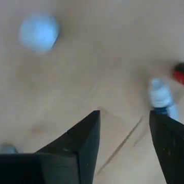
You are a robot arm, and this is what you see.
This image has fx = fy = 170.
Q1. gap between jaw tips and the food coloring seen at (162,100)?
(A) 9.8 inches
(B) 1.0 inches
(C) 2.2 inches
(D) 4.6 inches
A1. (C)

